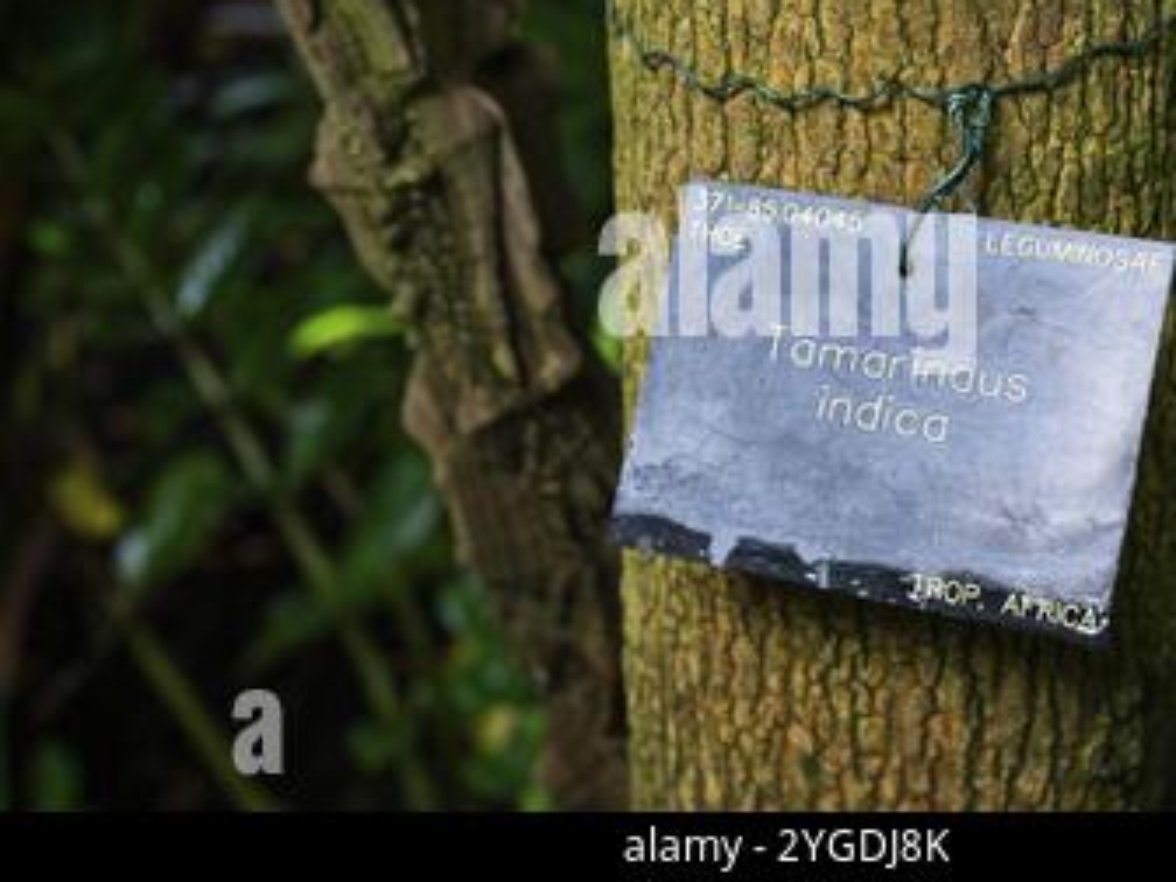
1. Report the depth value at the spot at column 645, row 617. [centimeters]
~74.1 cm
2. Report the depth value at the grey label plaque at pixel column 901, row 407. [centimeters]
~66.3 cm
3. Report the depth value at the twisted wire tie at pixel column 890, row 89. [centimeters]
~67.8 cm
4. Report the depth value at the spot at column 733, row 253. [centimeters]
~67.7 cm
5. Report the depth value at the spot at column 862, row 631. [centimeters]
~70.1 cm
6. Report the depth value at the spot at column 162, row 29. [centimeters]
~113.4 cm
